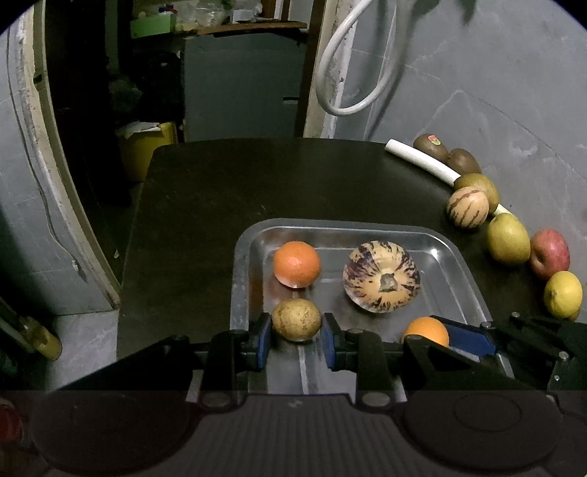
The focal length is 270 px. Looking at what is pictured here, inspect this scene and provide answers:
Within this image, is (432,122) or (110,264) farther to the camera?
(110,264)

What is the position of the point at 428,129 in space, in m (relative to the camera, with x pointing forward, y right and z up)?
(0.460, 0.262, 0.248)

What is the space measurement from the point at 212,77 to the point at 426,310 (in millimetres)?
949

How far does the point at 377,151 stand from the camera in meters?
0.395

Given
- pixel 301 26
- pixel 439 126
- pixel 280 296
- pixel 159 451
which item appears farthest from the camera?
pixel 301 26

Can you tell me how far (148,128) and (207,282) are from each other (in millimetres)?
1404

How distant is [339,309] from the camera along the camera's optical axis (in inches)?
7.73

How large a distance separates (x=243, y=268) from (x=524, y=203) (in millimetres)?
395

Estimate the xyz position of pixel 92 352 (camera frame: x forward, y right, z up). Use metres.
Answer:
(0.783, -0.797, -0.383)

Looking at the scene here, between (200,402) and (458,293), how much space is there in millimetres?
233

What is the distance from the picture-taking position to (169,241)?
0.217 metres

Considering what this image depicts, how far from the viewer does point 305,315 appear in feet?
0.504

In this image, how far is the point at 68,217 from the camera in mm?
579

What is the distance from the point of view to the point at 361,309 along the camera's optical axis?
0.199 m

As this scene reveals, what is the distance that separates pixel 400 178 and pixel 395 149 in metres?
0.073

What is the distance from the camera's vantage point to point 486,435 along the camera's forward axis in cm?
3.7

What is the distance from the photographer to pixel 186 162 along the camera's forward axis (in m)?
0.305

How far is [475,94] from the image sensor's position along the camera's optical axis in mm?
327

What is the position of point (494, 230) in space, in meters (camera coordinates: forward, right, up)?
(0.241, 0.215, 0.025)

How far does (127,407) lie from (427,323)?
6.63 inches

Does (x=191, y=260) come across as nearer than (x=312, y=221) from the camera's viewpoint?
Yes

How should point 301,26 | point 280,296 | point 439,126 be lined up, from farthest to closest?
point 301,26 > point 439,126 > point 280,296

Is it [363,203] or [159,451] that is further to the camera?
[363,203]
